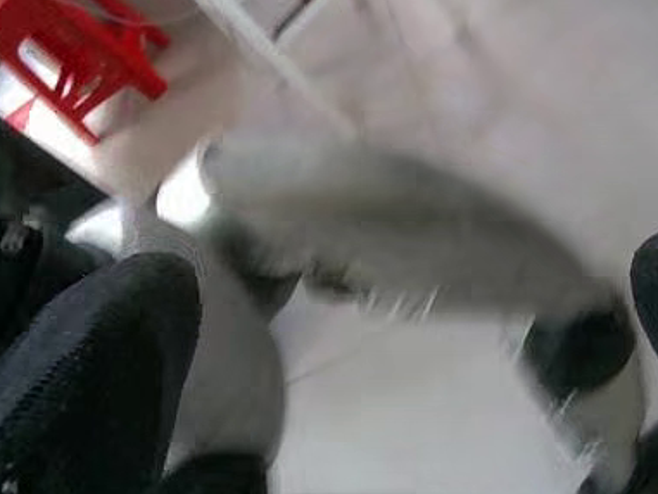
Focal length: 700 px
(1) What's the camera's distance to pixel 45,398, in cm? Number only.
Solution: 6.8
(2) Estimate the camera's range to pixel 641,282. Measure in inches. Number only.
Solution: 3.8
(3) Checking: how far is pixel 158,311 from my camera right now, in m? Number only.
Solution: 0.088
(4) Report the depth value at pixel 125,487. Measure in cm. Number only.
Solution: 7.9
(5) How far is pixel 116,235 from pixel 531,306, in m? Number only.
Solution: 0.278
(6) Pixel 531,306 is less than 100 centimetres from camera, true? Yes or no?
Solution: yes
